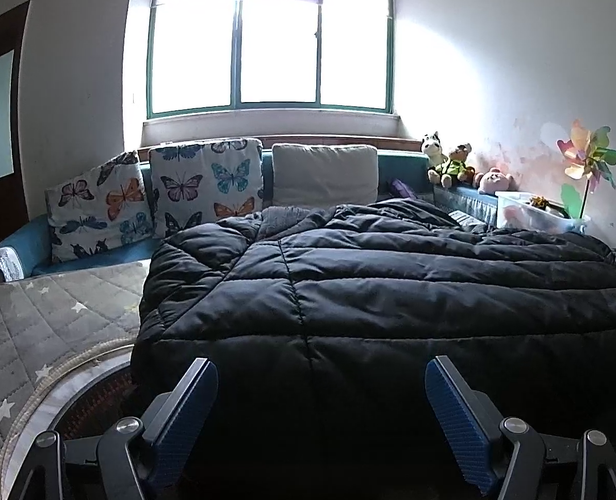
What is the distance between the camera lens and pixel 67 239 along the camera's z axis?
1630 mm

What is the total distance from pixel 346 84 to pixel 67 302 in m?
3.867

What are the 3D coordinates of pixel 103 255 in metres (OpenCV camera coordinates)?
(-1.322, 0.013, 1.726)

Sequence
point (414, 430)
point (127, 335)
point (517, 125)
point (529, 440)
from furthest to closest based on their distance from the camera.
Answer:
point (517, 125) > point (127, 335) > point (414, 430) > point (529, 440)

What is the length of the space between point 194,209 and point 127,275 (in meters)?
1.598

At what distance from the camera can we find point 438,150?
9.208 ft

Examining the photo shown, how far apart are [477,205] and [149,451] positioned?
2482 mm

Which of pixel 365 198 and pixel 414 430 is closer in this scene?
pixel 414 430

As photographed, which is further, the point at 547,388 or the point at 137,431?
the point at 547,388

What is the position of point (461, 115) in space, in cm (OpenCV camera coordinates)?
(141.5, -129.0, 250.8)

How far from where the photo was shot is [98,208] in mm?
1737

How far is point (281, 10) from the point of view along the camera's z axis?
3.005 meters

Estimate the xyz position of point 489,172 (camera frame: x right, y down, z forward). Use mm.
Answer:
(1516, -676, 2288)

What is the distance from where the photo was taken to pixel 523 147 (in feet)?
6.097

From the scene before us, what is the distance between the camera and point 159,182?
1.900 meters

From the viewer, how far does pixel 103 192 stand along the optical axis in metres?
1.747

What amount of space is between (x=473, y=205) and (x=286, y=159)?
1458 millimetres

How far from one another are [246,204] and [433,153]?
6.198 feet

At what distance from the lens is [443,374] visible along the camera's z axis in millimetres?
95

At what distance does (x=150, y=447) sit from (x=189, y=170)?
210.9 cm

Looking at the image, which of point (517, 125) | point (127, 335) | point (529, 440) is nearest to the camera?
point (529, 440)

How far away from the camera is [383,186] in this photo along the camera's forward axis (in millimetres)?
2620

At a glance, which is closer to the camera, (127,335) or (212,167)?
(127,335)
